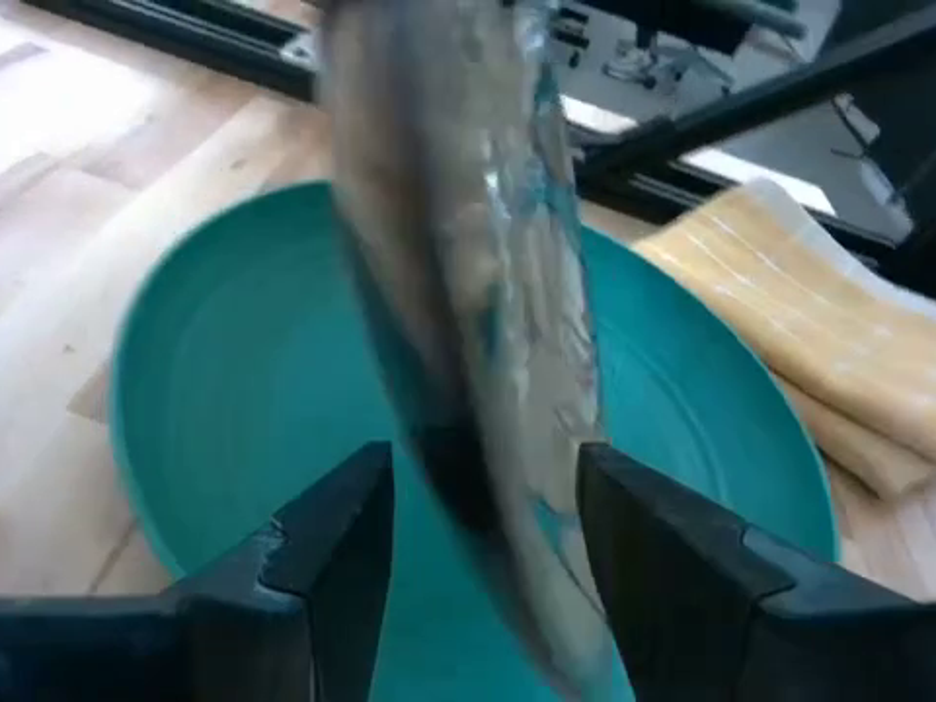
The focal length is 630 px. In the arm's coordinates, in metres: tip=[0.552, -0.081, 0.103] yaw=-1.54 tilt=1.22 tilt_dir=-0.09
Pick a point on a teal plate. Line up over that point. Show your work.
Teal plate: at (250, 402)
Where the gripper would land: (361, 692)
Error right in the picture ≈ -0.049 m
Error up in the picture ≈ 0.083 m
Picture right, in the arm's axes = (cos(yaw), sin(yaw)) = (cos(-1.54), sin(-1.54)) = (0.031, -1.000)
Picture up, in the arm's axes = (-sin(yaw), cos(yaw)) = (1.000, 0.031)
Move = error right × picture right + error up × picture up = -0.049 × (0.031, -1.000) + 0.083 × (1.000, 0.031) = (0.081, 0.052) m
Goal = tip + move = (0.552, -0.081) + (0.081, 0.052) = (0.633, -0.029) m
Distance to move = √(0.081² + 0.052²) = 0.096 m
Lined up before moving (within 0.02 m)? 0.096 ≥ 0.02, so no
